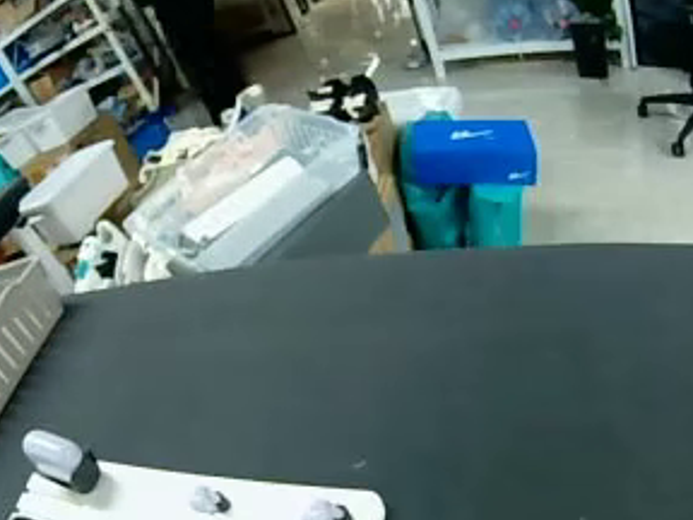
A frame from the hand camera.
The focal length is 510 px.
How far into the scene is the surface at x=152, y=85, counting from the camera?
(a) 2.13 metres
(b) 5.32 metres
(c) 1.35 metres
(d) 3.37 metres
(d) 3.37 metres

Need depth of the surface at x=477, y=162 from the camera.
(a) 2.29 metres
(b) 4.18 metres
(c) 1.26 metres
(c) 1.26 metres

I'd like the distance from the camera to the surface at x=362, y=482.
(a) 0.79 metres
(b) 0.28 metres
(c) 0.47 metres
(d) 1.33 metres
(b) 0.28 metres

If you stretched a string from the surface at x=362, y=482 straight to the surface at x=458, y=102, how long would it be?
(a) 0.74 metres
(b) 1.53 metres
(b) 1.53 metres

